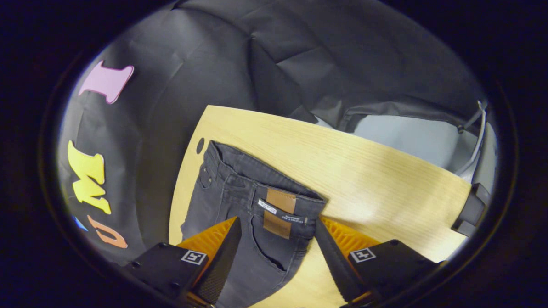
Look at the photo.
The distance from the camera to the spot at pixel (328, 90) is 69.9 cm.
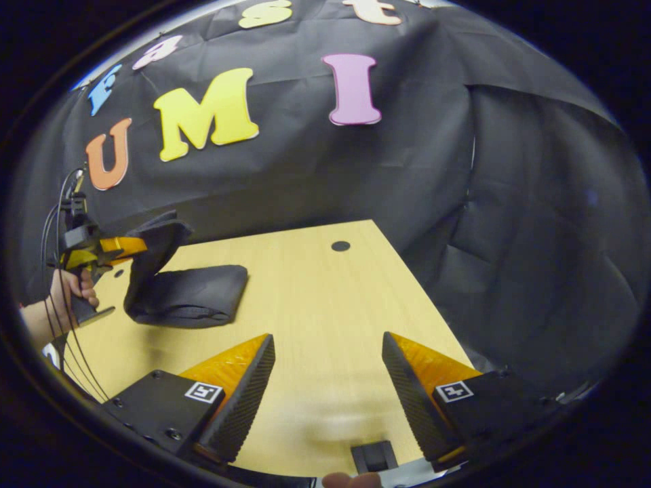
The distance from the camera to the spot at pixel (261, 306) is 45.2 cm.
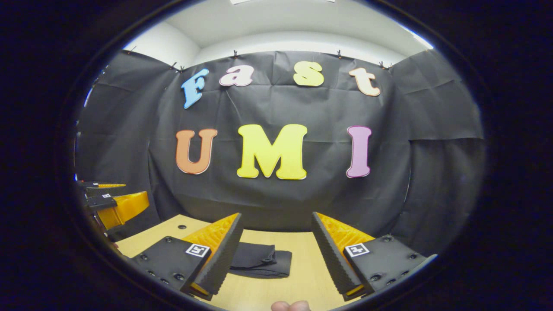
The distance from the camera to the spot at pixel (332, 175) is 67.9 cm.
